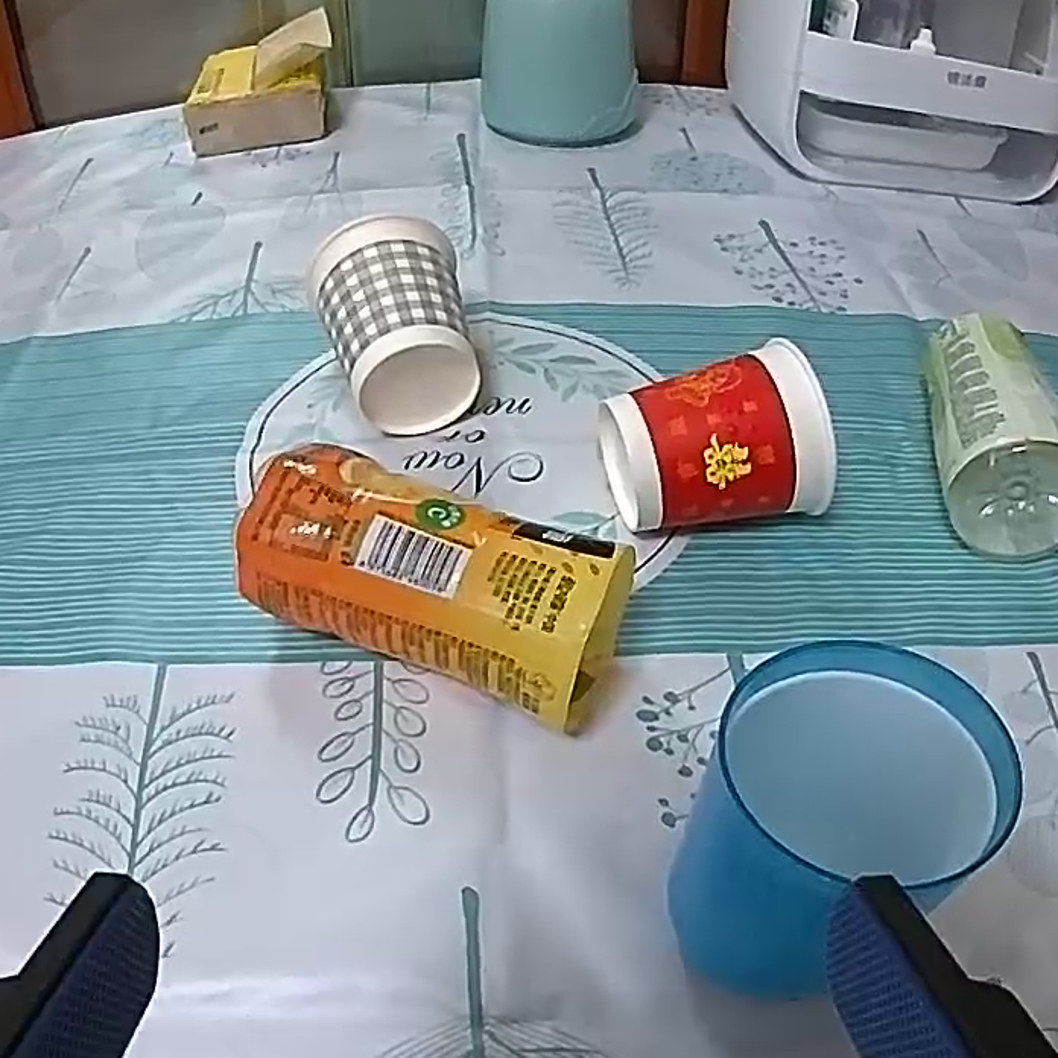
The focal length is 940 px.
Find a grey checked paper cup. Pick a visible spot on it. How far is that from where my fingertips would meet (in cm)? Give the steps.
Where the fingertips would meet: pixel (478, 883), depth ≈ 13.1 cm
Grey checked paper cup: pixel (391, 323), depth ≈ 36.7 cm
Ahead = object depth − fingertip depth = 36.7 − 13.1 = 23.6 cm
Right of the fingertips ≈ -3.6 cm
Down from the fingertips ≈ -16.4 cm
Distance = √(ahead² + right² + down²) = √(23.6² + (-3.6)² + (-16.4)²) = 29.0 cm
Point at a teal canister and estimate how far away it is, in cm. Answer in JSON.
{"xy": [561, 47], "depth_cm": 53.9}
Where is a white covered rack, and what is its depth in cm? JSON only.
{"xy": [921, 32], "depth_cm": 47.2}
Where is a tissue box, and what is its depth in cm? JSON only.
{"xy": [259, 93], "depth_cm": 57.9}
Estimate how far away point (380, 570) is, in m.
0.287
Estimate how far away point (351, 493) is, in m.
0.297
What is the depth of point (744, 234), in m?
0.520
